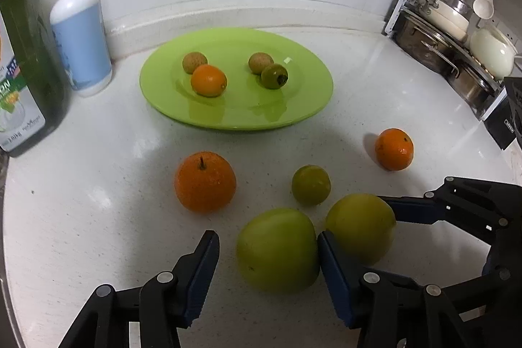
- Does the green apple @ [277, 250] measure more than 9 centimetres in width?
1: Yes
2: No
- 2: No
- If the green plate @ [247, 107] had to go to where the green apple @ [277, 250] is, what would the move be in the camera's left/right, up/down and forward/back directions?
1: left 2.4 centimetres, down 10.3 centimetres and back 10.3 centimetres
2: left 2.4 centimetres, up 10.3 centimetres and back 10.3 centimetres
3: right 2.4 centimetres, down 10.3 centimetres and back 10.3 centimetres
4: right 2.4 centimetres, up 10.3 centimetres and back 10.3 centimetres
- 3: right 2.4 centimetres, down 10.3 centimetres and back 10.3 centimetres
